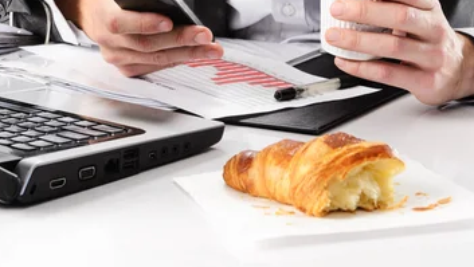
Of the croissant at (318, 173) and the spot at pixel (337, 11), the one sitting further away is the spot at pixel (337, 11).
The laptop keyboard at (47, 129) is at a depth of 133 centimeters.
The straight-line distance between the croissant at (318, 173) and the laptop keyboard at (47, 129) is 24 centimeters.
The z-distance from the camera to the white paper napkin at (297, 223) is 121 centimeters.
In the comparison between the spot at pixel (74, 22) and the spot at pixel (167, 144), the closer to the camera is the spot at pixel (167, 144).
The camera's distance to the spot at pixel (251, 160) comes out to 127 centimeters.
